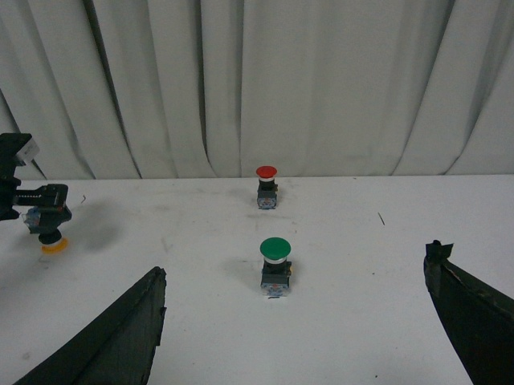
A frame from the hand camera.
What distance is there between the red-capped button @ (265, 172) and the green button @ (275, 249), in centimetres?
roughly 21.8 centimetres
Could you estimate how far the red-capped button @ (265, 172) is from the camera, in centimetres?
I'd estimate 58.0 centimetres.
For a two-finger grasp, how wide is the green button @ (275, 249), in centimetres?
About 3.7 centimetres across.
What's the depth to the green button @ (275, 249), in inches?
Depth: 15.4 inches.
